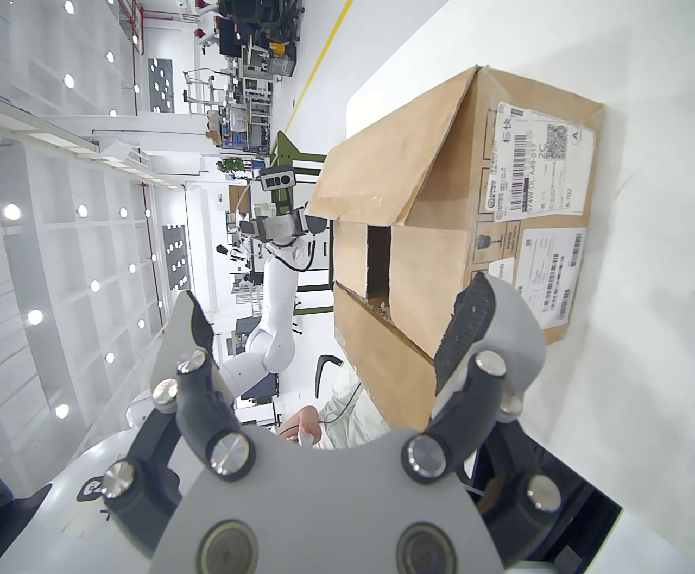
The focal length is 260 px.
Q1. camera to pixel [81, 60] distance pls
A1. Around 155.3 inches.

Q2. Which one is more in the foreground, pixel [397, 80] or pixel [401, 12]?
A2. Pixel [397, 80] is closer.

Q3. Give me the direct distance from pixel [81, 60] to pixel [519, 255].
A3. Around 275.8 inches, point to point.

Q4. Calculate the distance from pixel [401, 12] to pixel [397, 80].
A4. The distance is about 56.8 inches.

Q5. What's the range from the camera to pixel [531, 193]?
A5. It's 7.8 inches away.

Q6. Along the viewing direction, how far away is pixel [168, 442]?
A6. It's about 2.8 inches away.

